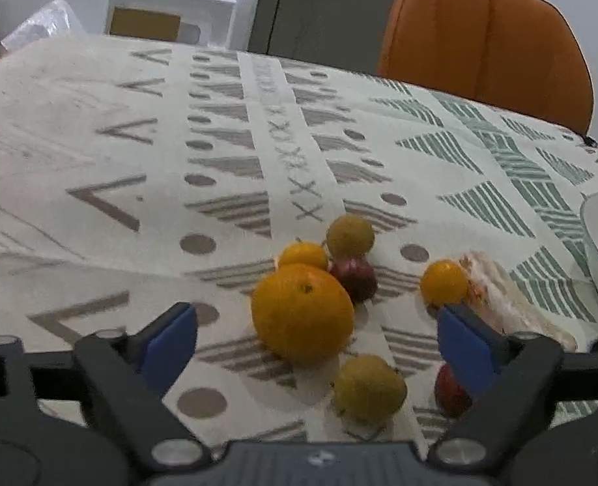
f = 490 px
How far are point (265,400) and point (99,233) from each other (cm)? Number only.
11.9
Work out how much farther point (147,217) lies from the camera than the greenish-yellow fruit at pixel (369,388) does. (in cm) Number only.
7.2
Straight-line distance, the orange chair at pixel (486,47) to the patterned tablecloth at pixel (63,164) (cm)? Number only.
77.8
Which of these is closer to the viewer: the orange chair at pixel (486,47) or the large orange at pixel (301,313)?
large orange
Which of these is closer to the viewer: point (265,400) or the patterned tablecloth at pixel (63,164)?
point (265,400)
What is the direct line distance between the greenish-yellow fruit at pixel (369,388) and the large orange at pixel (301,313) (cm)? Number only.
3.9
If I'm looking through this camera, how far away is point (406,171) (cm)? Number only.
36.0
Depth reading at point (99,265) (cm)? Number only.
21.7
